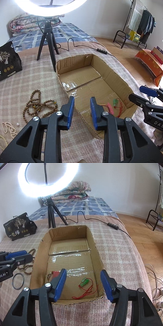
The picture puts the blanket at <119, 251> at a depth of 10.8 inches.
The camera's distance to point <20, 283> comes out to 7.3 inches.
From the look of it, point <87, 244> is 11.9 inches from the camera.
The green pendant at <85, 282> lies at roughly 7.5 inches from the camera.
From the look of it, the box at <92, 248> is 9.6 inches from the camera.
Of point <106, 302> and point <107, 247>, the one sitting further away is point <107, 247>.
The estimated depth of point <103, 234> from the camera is 14.1 inches.
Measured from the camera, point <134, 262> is 9.1 inches away.
